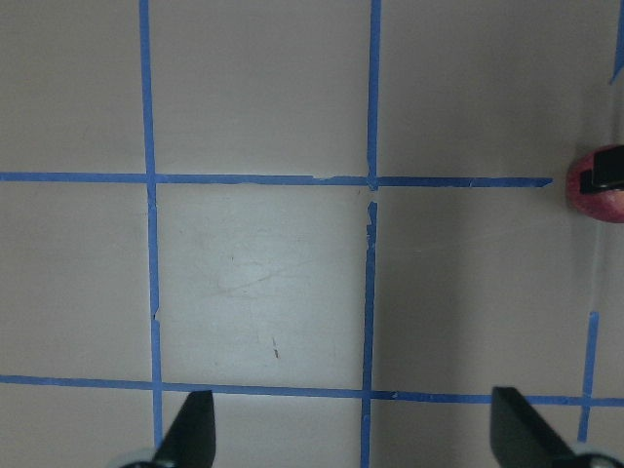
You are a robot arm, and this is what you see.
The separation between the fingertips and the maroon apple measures 38 cm.
